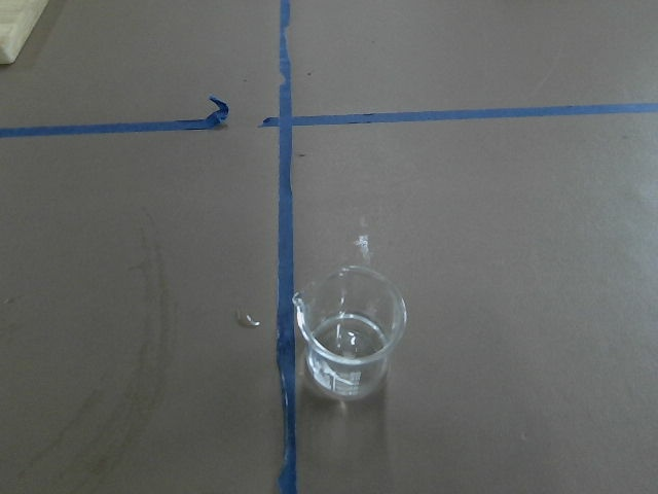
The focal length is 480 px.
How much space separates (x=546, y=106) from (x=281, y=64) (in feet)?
0.742

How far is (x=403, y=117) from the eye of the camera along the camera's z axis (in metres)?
0.379

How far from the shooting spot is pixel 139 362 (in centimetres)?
26.6

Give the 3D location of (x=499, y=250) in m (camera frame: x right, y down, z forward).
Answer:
(0.110, 0.003, 0.310)

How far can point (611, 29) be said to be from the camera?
0.451 m

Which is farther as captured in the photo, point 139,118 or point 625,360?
point 139,118

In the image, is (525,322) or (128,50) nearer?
(525,322)

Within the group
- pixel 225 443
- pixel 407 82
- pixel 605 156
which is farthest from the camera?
pixel 407 82

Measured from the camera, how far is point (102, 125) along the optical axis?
1.220 ft

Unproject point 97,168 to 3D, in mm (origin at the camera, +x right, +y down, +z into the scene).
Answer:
(-170, -56, 347)

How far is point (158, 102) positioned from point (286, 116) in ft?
0.347

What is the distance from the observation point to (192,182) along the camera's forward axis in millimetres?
340

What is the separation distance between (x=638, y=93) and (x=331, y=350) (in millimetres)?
345

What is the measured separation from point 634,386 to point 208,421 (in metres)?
0.233

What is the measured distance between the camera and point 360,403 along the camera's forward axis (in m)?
0.254

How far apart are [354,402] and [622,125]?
0.310 meters

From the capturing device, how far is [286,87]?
39.9 centimetres

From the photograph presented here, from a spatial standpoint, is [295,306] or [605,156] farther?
[605,156]

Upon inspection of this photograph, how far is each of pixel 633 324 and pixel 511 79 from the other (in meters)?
0.229

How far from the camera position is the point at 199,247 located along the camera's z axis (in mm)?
309

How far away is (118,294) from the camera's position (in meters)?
0.289

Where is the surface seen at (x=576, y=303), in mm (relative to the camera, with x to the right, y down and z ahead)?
(150, 35, 289)

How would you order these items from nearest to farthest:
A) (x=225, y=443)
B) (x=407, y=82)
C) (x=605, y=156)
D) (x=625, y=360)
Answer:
(x=225, y=443) → (x=625, y=360) → (x=605, y=156) → (x=407, y=82)
